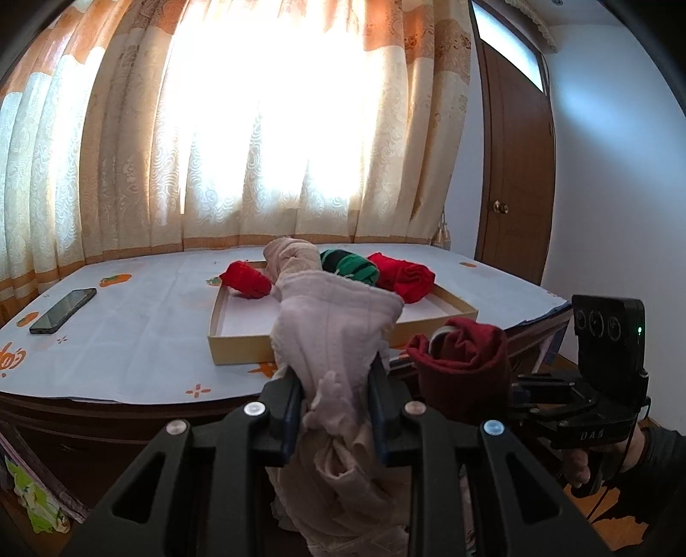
pixel (265,381) camera range (centimetres) = 18.5
closest between pixel (511,310) and pixel (188,124) = pixel (511,310)
farther one between pixel (213,295) and pixel (474,445) = pixel (213,295)
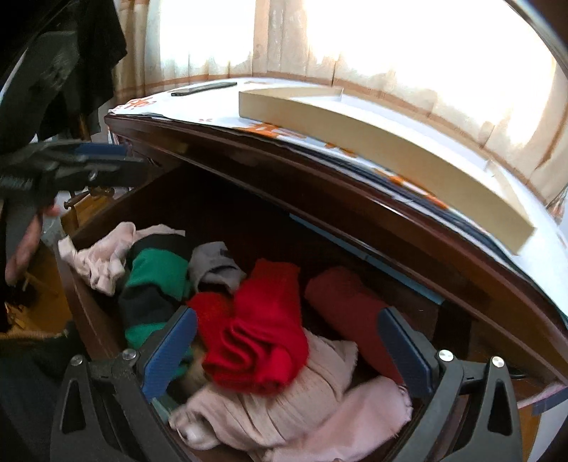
pixel (169,299) camera range (centimetres) = 14.6
closest between pixel (295,397) and pixel (213,291) = pixel (295,397)
farther one between pixel (187,178) and pixel (441,176) = pixel (187,178)
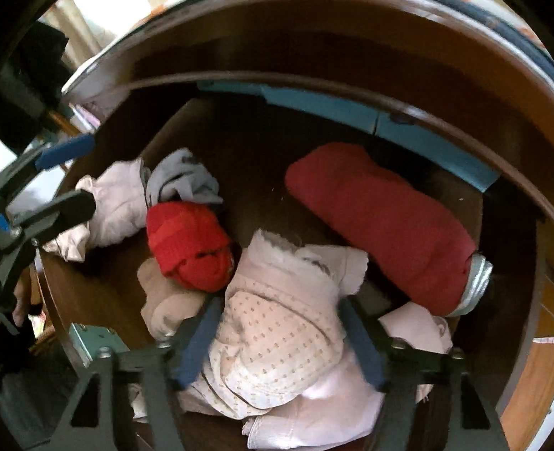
pixel (175,378) camera range (centimetres) = 5.8
closest between pixel (289,116) and pixel (200,206) = pixel (200,206)
farther one between pixel (178,132) and pixel (141,208) = pixel (178,132)
